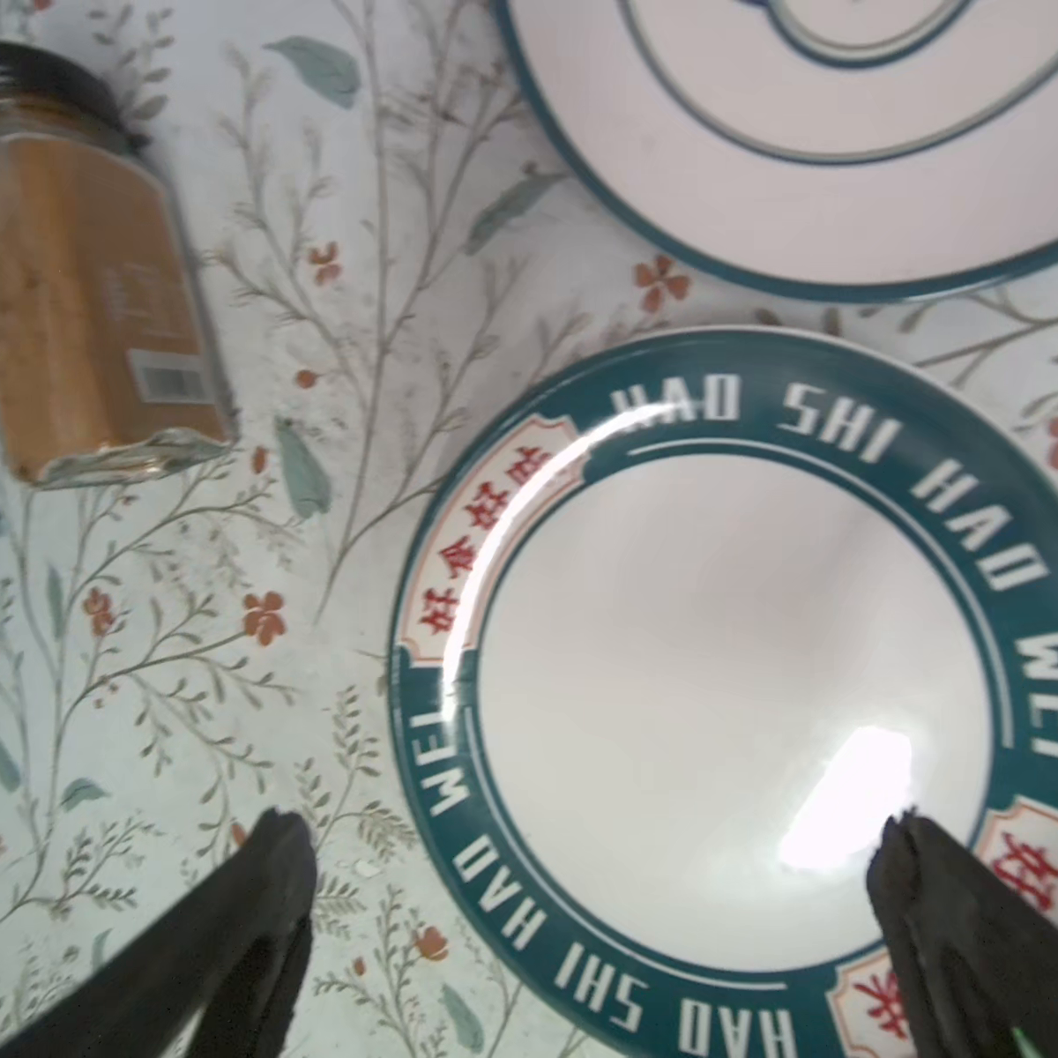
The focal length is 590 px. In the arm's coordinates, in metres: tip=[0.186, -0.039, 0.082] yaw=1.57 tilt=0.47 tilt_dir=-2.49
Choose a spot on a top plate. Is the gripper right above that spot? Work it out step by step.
Top plate: at (838, 148)
Spot straight below the gripper: (678, 681)
Gap right in the picture ≈ 0.036 m
Gap up in the picture ≈ 0.124 m
Picture right, in the arm's axes = (cos(yaw), sin(yaw)) = (cos(1.57), sin(1.57)) = (0.001, 1.000)
Picture up, in the arm's axes = (-sin(yaw), cos(yaw)) = (-1.000, 0.001)
Move = gap right · picture right + gap up · picture up = 0.036 · (0.001, 1.000) + 0.124 · (-1.000, 0.001) = (-0.124, 0.036) m
Goal = tip + move = (0.186, -0.039) + (-0.124, 0.036) = (0.062, -0.003) m
Distance to move = √((-0.124)² + 0.036²) = 0.129 m
Lined up (within 0.02 m)? 0.129 ≥ 0.02, so no
